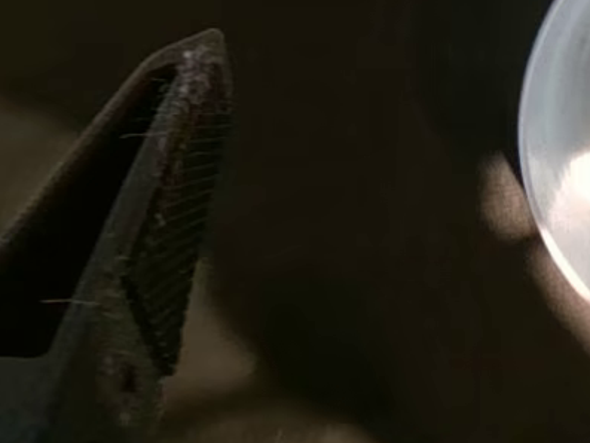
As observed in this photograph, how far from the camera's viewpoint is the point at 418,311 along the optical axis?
28.5cm

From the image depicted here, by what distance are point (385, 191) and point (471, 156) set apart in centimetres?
2.6

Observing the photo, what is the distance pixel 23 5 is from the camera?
27.9 cm

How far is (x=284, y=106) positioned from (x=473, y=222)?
6.3 centimetres

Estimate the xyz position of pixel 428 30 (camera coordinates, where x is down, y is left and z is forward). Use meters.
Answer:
(-0.053, -0.037, 0.263)

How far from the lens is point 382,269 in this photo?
0.28 m

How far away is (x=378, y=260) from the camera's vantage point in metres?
0.28

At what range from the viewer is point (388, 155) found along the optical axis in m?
0.27

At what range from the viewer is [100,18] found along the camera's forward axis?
276mm

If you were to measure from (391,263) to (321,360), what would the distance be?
0.119 ft

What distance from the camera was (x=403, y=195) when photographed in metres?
0.28

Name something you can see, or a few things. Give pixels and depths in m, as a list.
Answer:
- tray [23, 12]: 0.279 m

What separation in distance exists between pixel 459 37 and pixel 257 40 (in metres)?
0.06

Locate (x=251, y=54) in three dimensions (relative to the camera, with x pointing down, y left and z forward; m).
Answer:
(-0.047, 0.011, 0.273)

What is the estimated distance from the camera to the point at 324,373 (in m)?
0.29
